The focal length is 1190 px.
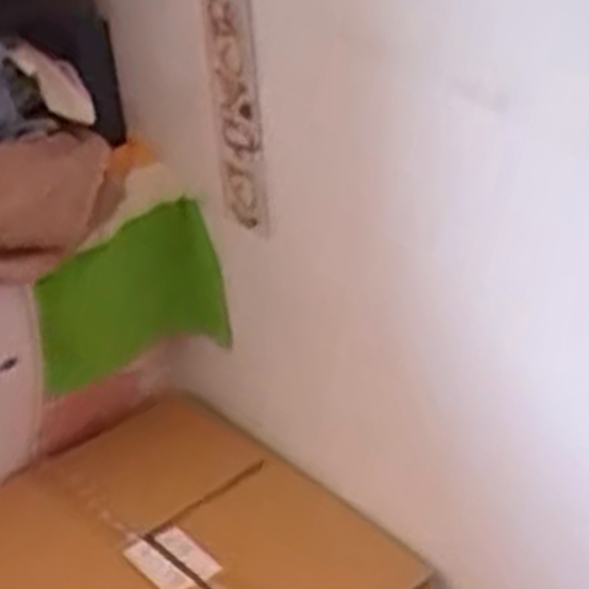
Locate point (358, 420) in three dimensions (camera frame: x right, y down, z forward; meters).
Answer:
(0.065, 0.128, 1.210)

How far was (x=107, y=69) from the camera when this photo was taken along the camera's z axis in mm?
1190

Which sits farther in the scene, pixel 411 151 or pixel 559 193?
pixel 411 151

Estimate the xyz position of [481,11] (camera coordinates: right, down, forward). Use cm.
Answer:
(12.0, -17.9, 77.4)

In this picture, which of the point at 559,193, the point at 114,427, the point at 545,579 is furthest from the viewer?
the point at 114,427

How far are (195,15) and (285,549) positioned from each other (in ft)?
1.624

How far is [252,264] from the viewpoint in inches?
47.27

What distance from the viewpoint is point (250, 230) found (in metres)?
1.180

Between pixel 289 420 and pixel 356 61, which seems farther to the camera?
pixel 289 420

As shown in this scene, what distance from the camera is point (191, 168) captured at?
117.5cm

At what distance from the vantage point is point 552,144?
0.812m

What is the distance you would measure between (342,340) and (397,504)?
0.598 ft

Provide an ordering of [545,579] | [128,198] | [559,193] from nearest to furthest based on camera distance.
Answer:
[559,193], [545,579], [128,198]

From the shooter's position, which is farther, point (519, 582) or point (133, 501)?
point (133, 501)

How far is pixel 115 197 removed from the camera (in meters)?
1.148

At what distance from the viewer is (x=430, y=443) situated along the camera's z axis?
3.777 feet

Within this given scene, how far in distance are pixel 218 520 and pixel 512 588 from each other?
0.983 ft

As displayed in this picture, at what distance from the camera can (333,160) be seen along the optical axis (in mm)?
1075

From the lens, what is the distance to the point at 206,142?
1141 millimetres

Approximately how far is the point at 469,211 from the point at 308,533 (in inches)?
15.13

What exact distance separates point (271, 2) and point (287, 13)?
0.019 metres

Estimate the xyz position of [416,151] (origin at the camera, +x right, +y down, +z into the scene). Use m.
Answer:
(0.100, -0.115, 0.979)

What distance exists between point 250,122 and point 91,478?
1.340ft
